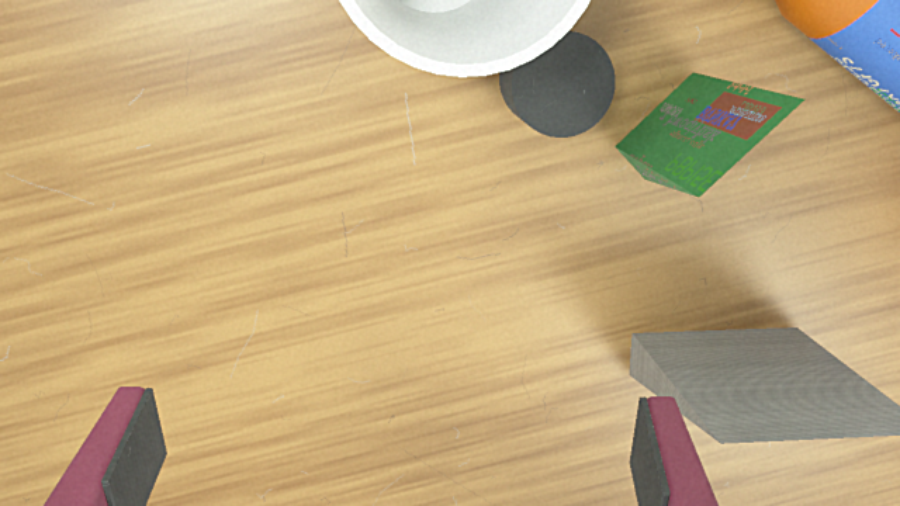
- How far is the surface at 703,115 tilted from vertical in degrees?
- 0 degrees
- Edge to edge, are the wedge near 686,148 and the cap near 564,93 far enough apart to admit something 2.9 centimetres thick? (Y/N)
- N
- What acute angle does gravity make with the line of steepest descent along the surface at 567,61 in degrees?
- 90 degrees
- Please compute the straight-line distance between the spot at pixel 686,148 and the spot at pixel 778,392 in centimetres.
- 9.7 centimetres
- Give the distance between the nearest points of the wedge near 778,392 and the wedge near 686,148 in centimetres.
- 6.6 centimetres
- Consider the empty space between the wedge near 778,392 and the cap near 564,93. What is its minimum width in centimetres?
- 9.6 centimetres
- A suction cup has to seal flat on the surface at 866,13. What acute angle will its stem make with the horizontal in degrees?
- 61 degrees
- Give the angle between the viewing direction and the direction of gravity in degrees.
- 17 degrees
